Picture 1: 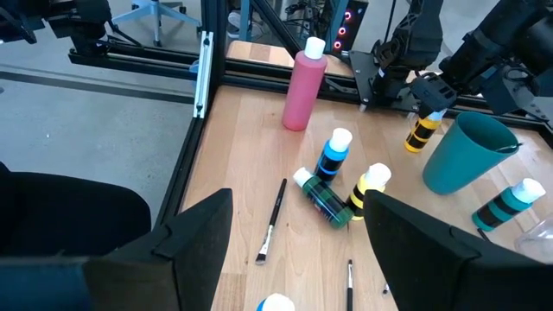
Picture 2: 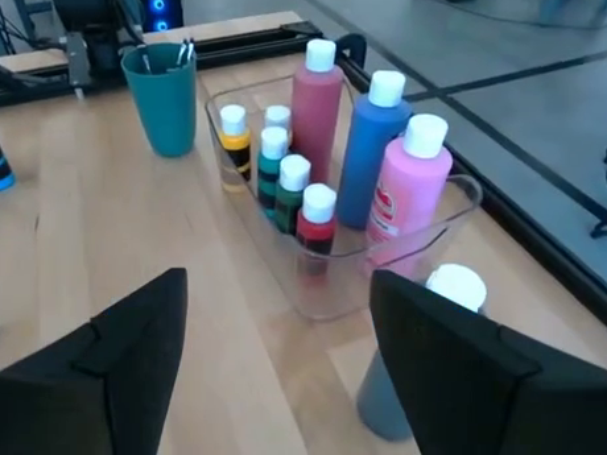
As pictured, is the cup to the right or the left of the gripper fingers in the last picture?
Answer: left
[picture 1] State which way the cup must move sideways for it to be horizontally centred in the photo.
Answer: left
